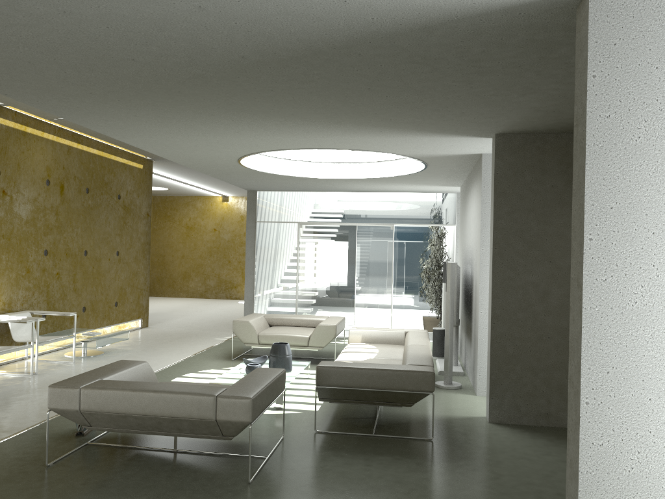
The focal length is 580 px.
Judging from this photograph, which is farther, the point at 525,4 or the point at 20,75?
the point at 20,75

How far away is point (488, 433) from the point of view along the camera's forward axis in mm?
5036

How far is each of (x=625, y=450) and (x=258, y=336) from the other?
19.9 feet

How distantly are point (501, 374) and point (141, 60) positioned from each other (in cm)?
404

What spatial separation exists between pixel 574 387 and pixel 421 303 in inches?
552

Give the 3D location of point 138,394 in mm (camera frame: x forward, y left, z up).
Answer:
(3914, 1322, -982)

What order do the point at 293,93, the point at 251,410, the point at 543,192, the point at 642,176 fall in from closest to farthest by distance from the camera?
1. the point at 642,176
2. the point at 251,410
3. the point at 293,93
4. the point at 543,192

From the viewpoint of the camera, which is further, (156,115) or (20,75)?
(156,115)

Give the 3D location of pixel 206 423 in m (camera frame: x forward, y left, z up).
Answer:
(3.88, 0.85, -1.17)

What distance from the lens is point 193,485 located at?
149 inches

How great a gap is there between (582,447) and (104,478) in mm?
3013

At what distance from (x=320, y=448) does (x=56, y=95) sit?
3420 mm

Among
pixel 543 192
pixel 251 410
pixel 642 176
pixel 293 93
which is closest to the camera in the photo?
pixel 642 176

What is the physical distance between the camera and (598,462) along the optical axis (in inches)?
96.5

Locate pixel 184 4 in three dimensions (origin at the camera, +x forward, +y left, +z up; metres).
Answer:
(2.73, 0.70, 1.16)

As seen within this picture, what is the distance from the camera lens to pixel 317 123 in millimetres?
5142

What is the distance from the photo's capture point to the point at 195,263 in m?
18.5

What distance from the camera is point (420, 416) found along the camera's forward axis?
552 cm

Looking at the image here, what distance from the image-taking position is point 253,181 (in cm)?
953

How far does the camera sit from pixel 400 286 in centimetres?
1657

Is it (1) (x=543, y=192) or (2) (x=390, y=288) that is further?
(2) (x=390, y=288)

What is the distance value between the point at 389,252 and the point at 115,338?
4.86m

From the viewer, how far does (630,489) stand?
2.43 metres
